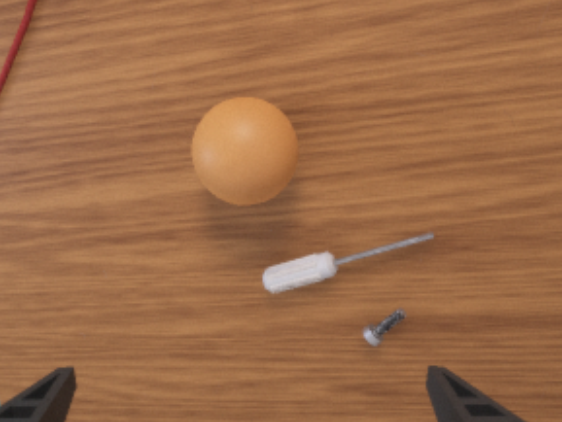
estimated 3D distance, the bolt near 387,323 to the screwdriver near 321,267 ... 6.2 centimeters
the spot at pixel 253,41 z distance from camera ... 37.7 centimeters
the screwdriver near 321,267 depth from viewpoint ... 39.2 centimeters
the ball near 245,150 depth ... 33.1 centimeters
